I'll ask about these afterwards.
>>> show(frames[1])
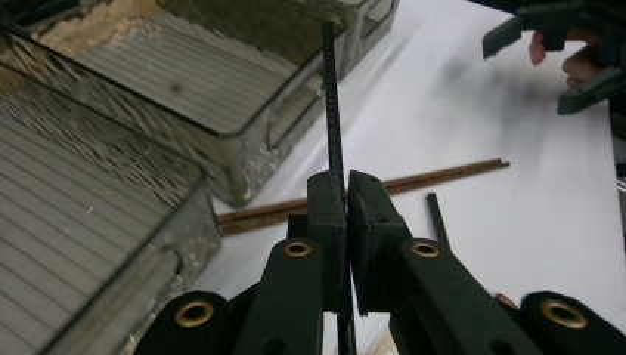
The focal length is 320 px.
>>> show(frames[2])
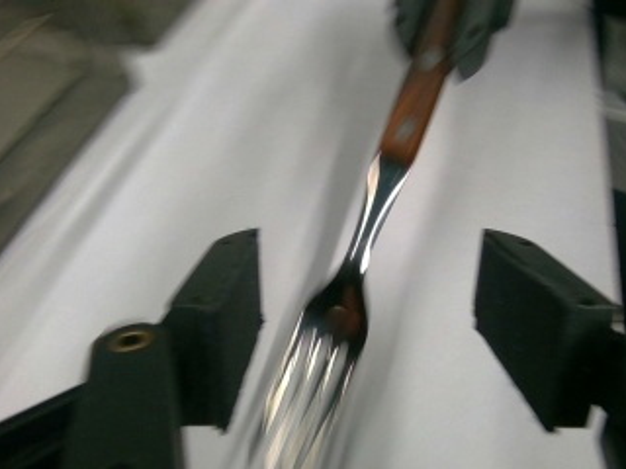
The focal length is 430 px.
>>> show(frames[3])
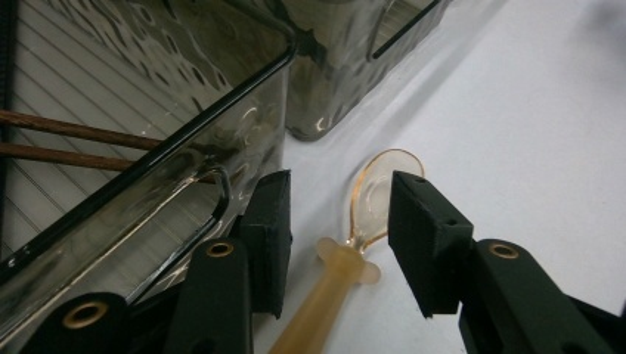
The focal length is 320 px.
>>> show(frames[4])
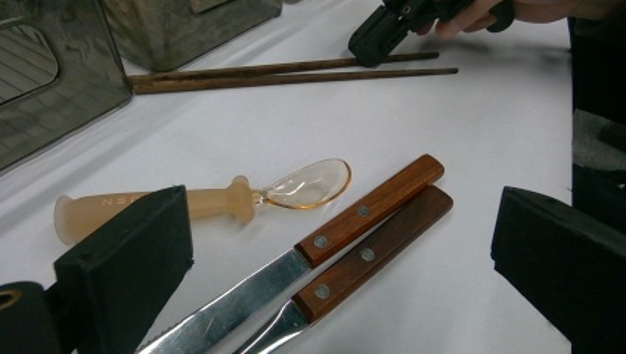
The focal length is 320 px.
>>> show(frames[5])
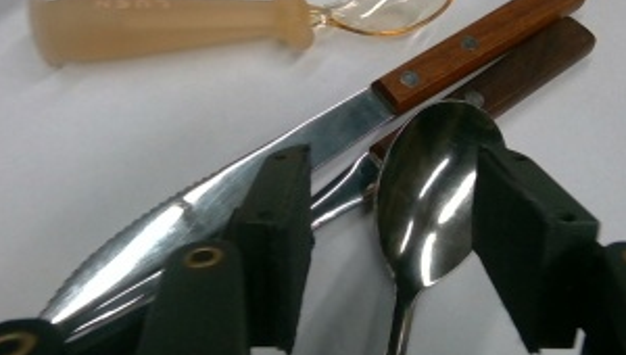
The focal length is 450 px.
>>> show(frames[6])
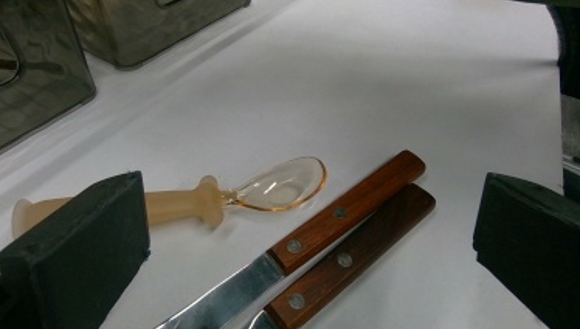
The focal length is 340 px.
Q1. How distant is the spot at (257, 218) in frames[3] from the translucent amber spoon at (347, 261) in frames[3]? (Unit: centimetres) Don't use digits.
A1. seven centimetres

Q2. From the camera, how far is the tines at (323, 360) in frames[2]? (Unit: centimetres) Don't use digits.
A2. sixteen centimetres

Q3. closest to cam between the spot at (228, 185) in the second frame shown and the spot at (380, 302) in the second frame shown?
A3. the spot at (380, 302) in the second frame shown

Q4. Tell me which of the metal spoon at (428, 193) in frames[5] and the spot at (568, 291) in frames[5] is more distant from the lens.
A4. the metal spoon at (428, 193) in frames[5]

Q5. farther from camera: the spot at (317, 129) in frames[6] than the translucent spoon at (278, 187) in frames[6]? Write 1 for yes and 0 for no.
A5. 1

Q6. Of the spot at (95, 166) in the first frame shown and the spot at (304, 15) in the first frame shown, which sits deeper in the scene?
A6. the spot at (304, 15) in the first frame shown

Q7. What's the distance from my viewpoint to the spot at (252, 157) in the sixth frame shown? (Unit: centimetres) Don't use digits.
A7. eighteen centimetres

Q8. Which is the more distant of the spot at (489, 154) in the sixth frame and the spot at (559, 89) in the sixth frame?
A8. the spot at (559, 89) in the sixth frame

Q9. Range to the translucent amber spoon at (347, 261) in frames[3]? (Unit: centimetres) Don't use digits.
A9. thirteen centimetres

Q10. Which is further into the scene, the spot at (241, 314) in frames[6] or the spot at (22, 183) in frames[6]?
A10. the spot at (22, 183) in frames[6]

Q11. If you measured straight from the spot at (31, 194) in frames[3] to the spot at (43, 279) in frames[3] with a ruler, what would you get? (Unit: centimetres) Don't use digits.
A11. ten centimetres

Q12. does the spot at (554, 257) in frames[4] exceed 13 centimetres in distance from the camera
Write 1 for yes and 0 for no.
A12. 0

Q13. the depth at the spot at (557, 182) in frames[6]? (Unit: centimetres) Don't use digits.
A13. twenty centimetres

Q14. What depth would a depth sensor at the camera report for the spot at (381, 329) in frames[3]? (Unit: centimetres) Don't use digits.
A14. twelve centimetres

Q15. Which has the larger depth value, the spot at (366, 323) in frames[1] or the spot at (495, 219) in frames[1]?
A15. the spot at (495, 219) in frames[1]

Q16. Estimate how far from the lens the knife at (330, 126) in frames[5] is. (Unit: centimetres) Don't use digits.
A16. fourteen centimetres

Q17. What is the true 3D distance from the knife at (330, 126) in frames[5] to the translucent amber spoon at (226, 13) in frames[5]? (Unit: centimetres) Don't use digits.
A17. five centimetres

